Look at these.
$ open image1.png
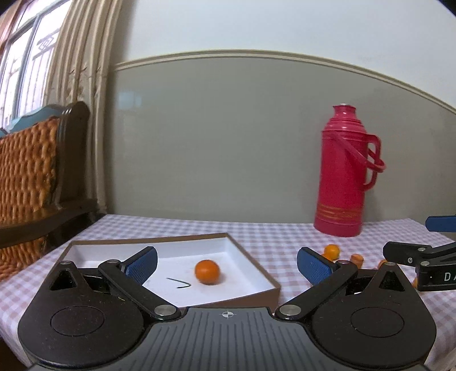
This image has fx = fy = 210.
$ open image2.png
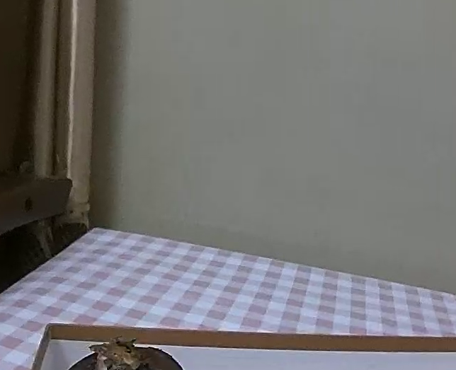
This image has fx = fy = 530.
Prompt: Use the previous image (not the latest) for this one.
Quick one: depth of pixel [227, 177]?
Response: Approx. 0.67 meters.

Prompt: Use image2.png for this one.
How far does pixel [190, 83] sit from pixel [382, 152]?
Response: Approx. 0.24 meters.

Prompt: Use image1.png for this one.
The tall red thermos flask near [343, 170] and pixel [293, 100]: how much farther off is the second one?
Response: Approx. 0.11 meters.

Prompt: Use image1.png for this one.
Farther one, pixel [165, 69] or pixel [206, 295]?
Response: Pixel [165, 69].

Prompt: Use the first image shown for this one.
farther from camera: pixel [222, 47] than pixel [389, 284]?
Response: Yes.

